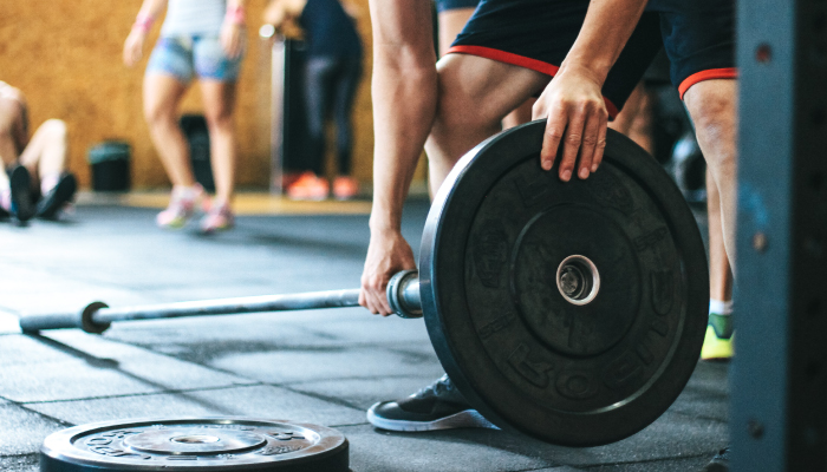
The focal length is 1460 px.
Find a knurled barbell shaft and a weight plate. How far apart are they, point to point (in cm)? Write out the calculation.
Knurled barbell shaft: at (229, 306), depth ≈ 282.6 cm
Weight plate: at (564, 289), depth ≈ 222.2 cm
Offset across the image ≈ 58.9 cm
Depth offset = 282.6 − 222.2 = 60.4 cm
Total distance = √(offset across the image² + depth offset²) = √(58.9² + 60.4²) = 84.4 cm
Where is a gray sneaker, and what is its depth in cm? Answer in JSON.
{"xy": [428, 411], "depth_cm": 264.4}
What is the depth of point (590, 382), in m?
2.189
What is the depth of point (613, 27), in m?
2.362
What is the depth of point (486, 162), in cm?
215.3
